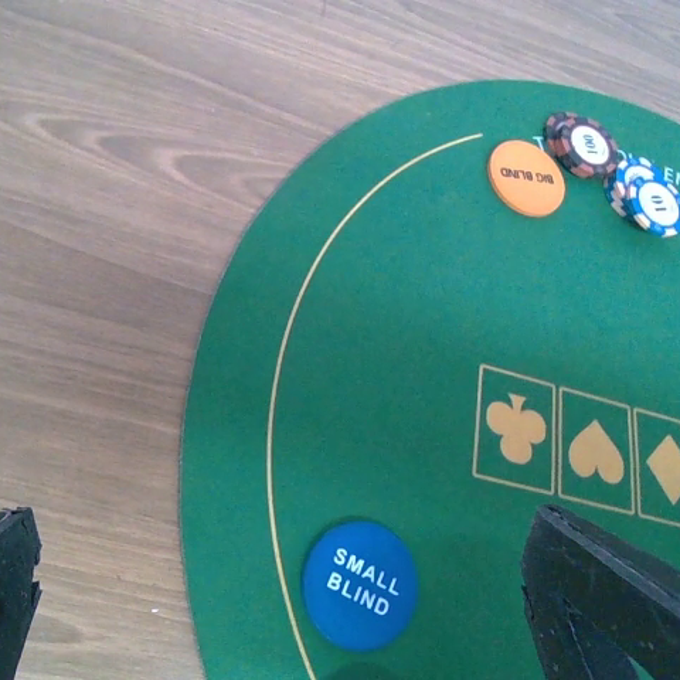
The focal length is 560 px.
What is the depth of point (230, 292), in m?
0.25
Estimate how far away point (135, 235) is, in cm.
25.3
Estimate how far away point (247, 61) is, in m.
0.30
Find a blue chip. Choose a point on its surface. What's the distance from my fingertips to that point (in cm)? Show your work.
Where the fingertips would meet: pixel (278, 545), depth ~ 9.5 cm
Blue chip: pixel (359, 580), depth ~ 22.3 cm
Ahead = object depth - fingertip depth = 22.3 - 9.5 = 12.8 cm
Right of the fingertips ~ 3.3 cm
Down from the fingertips ~ 6.0 cm
Total distance = sqrt(ahead**2 + right**2 + down**2) = sqrt(12.8**2 + 3.3**2 + 6.0**2) = 14.5 cm
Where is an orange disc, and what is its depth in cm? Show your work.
Pixel: (526, 177)
Edges: (496, 148), (557, 209)
Span in the image = sqrt((557 - 496)**2 + (209 - 148)**2) = 86 px
Actual span ~ 5.0 cm
Distance = focal length * actual span / span in the image = 560 * 5.0 / 86 = 32.6 cm
